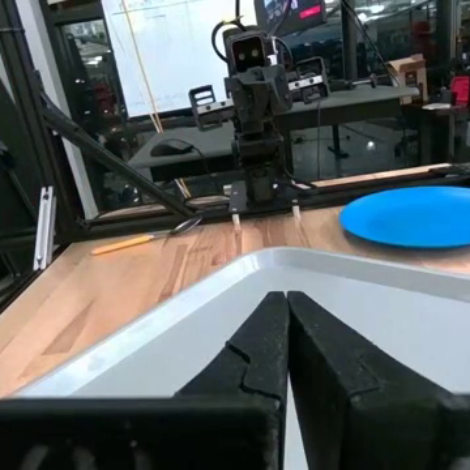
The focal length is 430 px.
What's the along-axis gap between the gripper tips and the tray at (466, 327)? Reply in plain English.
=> The approach-axis offset between the TCP and the tray at (466, 327) is 23.1 cm.
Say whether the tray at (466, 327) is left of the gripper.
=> no
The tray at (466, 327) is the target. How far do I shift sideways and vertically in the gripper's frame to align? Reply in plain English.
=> To line the gripper up with the tray at (466, 327) in its own frame, it should move 18.2 cm right and 15.6 cm down.
